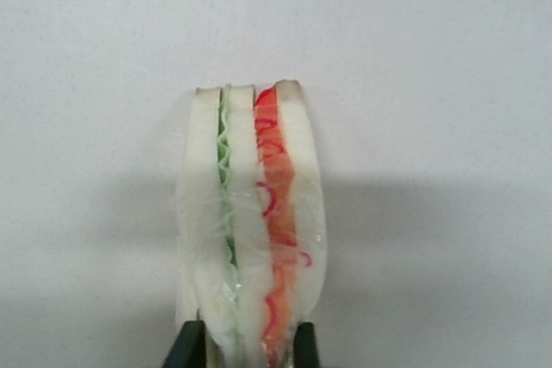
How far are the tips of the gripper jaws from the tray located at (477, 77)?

15.9 centimeters

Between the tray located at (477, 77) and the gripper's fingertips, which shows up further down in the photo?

the gripper's fingertips

